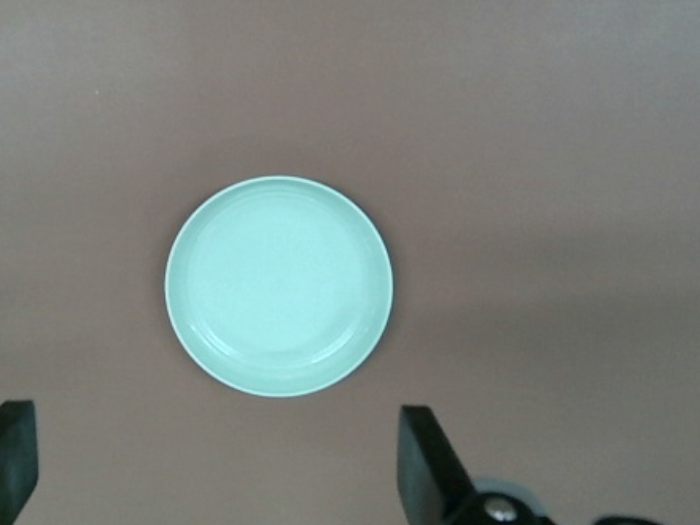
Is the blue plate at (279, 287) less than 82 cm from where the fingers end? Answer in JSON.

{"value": true}

